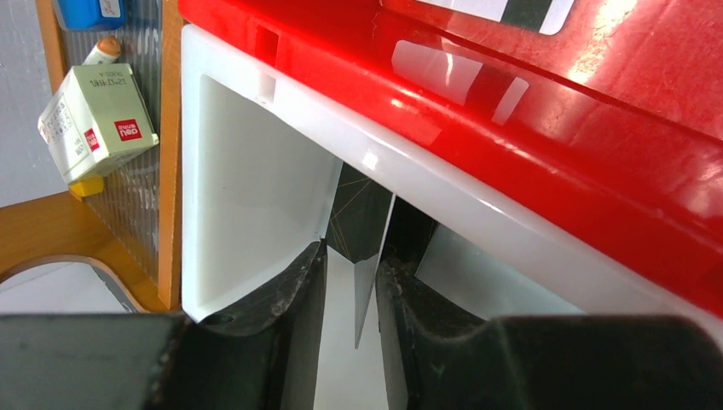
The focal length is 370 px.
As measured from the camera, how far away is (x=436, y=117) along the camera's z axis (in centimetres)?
6.4

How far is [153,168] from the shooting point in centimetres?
27.5

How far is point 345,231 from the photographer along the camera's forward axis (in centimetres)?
19.0

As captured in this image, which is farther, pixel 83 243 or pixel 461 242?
pixel 83 243

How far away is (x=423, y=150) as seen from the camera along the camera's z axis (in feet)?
0.223

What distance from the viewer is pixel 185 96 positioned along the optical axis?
10.7cm

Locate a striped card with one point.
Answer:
(511,8)

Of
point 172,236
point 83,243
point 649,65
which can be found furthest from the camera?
point 83,243

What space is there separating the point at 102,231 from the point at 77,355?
1.315ft

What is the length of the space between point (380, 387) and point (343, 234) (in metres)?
0.099

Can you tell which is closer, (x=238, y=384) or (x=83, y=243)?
(x=238, y=384)

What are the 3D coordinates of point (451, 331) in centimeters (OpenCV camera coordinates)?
(1.8, 2.3, 6.8)

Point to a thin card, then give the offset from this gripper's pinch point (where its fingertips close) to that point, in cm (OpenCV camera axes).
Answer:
[368,256], offset (0.9, 0.6, 3.5)

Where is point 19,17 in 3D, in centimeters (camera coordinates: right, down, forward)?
(-29.3, -16.7, 31.9)

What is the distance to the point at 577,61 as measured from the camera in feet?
0.366

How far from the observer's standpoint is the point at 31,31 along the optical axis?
13.44 inches

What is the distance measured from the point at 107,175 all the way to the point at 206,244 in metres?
0.244

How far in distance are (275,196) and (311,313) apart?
0.195 ft

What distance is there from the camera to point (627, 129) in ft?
0.332
